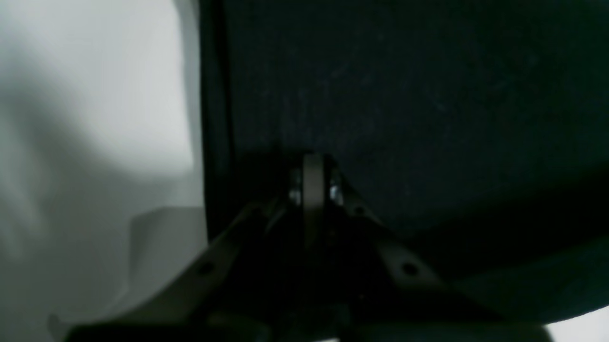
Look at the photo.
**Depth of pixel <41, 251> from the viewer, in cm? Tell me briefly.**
The camera is separated from pixel <41, 251> by 12.8 centimeters.

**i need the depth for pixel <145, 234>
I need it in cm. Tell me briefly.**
In camera coordinates, pixel <145, 234> has a depth of 12.6 centimeters.

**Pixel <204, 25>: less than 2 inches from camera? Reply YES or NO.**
NO

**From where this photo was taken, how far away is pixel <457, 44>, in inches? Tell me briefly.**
Pixel <457, 44> has a depth from the camera of 4.9 inches.

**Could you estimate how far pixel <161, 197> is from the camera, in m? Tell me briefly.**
Pixel <161, 197> sits 0.124 meters from the camera.

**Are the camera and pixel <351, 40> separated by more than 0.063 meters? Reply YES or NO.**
YES

